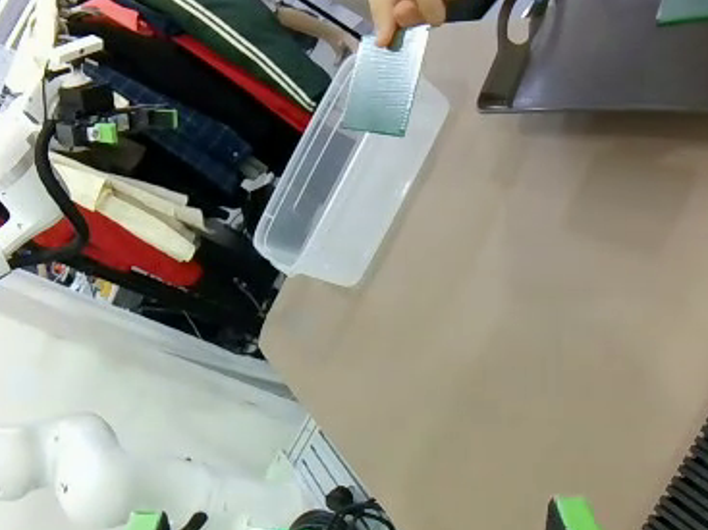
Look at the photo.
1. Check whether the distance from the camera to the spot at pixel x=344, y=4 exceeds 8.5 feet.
yes
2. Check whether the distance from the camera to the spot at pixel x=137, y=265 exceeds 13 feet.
no
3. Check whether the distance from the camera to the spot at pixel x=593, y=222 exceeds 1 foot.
yes
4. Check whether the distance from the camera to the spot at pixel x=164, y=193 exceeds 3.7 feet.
yes
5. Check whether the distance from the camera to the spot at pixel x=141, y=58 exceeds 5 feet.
yes
